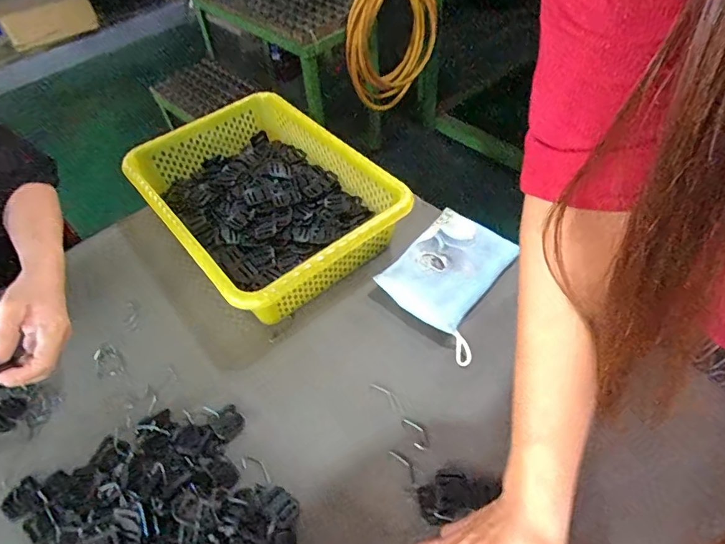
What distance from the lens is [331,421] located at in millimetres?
489

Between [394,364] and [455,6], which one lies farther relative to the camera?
[455,6]

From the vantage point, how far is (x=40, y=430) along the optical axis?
49.1 centimetres

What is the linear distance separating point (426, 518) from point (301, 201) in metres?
0.42

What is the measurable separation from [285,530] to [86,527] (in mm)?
186

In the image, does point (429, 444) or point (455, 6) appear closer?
point (429, 444)

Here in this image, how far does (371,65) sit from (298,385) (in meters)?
1.27

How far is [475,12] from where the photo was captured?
1.65 m

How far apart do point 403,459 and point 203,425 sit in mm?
213

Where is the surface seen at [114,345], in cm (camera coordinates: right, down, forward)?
(-29.7, 8.8, 54.8)

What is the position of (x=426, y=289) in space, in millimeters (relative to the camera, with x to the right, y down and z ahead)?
(77, 21, 546)

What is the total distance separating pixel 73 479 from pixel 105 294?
235 millimetres

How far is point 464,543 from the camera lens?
329 mm

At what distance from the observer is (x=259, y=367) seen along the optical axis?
0.53 meters

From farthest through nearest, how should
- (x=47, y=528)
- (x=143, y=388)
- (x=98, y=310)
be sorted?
(x=98, y=310) > (x=143, y=388) > (x=47, y=528)

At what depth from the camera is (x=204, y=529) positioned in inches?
16.10

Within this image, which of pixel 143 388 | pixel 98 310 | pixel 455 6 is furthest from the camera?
pixel 455 6

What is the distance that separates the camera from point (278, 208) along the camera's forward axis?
25.32 inches

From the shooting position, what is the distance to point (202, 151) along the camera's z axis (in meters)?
0.72

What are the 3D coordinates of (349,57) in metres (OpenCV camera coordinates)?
(-0.040, -0.657, 1.402)

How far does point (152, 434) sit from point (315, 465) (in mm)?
174

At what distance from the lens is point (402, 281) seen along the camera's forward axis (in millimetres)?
557
